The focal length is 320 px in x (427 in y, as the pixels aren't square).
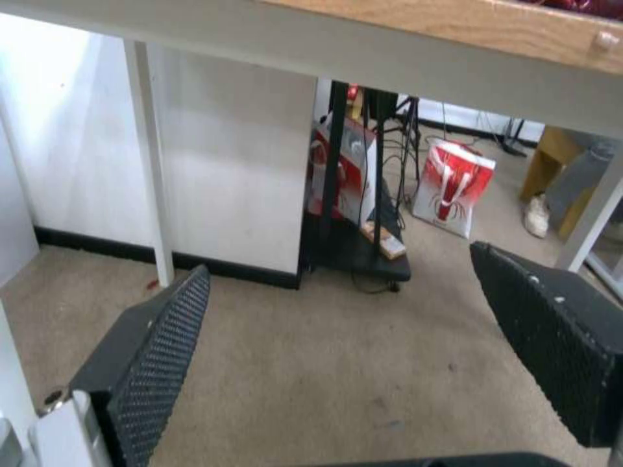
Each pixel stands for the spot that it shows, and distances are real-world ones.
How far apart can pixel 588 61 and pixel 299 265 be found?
0.945 metres

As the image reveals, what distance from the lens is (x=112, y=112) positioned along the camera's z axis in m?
0.886

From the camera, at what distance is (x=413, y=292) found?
47.00 inches

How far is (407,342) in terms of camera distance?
1.020m

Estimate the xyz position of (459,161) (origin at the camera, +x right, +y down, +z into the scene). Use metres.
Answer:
(0.677, -0.274, 1.454)

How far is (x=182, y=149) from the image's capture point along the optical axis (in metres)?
0.920

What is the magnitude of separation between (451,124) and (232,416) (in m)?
2.808

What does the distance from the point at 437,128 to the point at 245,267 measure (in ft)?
8.097

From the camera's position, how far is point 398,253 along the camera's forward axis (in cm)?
119.5

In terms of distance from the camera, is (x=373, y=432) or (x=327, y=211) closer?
(x=373, y=432)

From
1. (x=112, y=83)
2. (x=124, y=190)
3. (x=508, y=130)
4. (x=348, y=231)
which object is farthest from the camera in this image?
(x=508, y=130)

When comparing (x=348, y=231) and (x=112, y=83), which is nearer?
(x=112, y=83)

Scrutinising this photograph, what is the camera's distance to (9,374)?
1.605 feet

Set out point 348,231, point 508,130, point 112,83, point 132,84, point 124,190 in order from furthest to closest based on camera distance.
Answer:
point 508,130
point 348,231
point 124,190
point 112,83
point 132,84

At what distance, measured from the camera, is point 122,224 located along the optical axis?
103.7 cm

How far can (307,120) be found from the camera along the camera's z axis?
873 mm

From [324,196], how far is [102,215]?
2.450 ft

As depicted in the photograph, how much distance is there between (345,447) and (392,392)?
0.201 metres

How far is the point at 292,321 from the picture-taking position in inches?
39.55

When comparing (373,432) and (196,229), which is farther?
(196,229)

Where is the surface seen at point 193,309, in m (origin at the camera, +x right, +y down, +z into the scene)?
(-0.041, 0.018, 0.106)

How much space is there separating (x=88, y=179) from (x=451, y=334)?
1.248 m

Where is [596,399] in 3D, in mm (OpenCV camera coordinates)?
(59, 25, 66)
